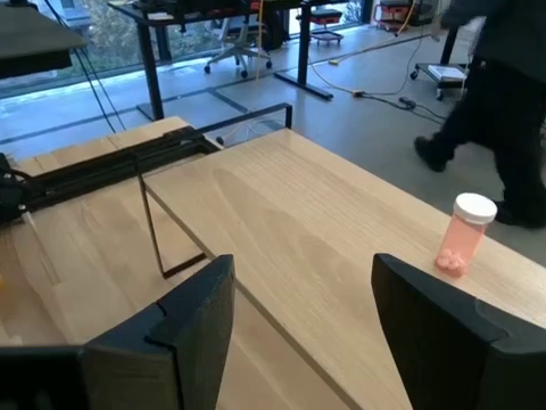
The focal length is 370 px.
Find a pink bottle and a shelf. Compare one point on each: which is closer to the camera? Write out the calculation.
Pink bottle: at (463, 232), depth ≈ 26.2 cm
Shelf: at (358, 244), depth ≈ 30.7 cm
Depths: 26.2 < 30.7
Answer: pink bottle
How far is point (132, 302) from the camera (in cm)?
43.4
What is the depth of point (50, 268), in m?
0.472
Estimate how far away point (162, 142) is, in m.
0.705
